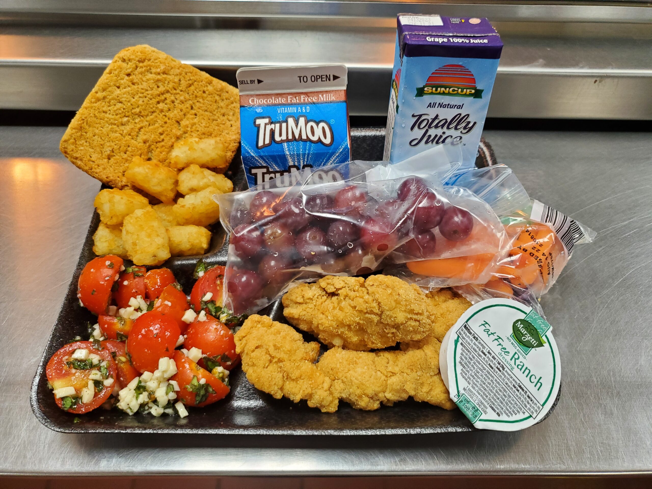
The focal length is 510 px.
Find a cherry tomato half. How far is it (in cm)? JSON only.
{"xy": [79, 376], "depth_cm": 24.6}
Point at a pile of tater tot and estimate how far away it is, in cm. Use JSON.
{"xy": [169, 215], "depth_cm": 32.0}
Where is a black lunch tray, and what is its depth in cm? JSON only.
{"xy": [241, 394], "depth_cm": 26.9}
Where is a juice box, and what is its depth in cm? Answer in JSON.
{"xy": [440, 84], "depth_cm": 27.8}
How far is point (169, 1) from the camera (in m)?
0.382
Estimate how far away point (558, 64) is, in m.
0.374
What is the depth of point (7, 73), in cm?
36.2
